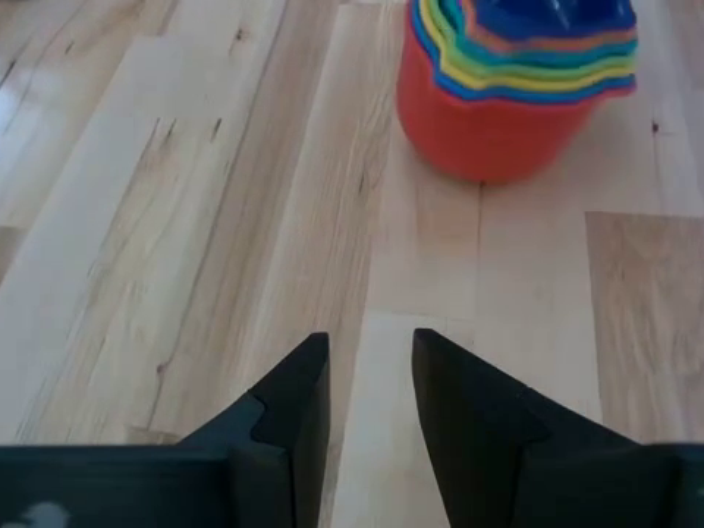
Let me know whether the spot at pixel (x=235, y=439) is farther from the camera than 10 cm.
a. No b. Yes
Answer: a
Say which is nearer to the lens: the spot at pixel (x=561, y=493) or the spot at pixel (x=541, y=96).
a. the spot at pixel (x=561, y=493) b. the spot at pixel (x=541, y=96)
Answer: a
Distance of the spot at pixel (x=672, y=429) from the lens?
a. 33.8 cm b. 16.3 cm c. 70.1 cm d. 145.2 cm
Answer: b
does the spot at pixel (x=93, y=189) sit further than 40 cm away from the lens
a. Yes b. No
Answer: b
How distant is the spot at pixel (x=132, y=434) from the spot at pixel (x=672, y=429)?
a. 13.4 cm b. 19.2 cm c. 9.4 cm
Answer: b
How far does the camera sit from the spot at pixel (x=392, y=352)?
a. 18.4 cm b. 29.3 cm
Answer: a
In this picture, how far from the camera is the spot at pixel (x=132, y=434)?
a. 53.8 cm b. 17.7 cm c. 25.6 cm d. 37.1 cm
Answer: b
